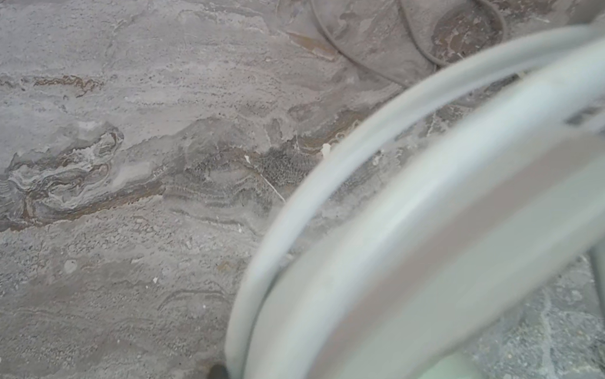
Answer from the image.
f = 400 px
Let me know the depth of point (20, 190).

approx. 0.305 metres

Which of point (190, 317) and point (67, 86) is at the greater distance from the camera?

point (67, 86)

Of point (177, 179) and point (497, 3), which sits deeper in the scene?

point (497, 3)

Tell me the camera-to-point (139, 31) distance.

approx. 0.350 metres

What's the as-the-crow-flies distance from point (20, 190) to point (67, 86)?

approx. 0.097 metres

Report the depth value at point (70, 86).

approx. 0.334 metres

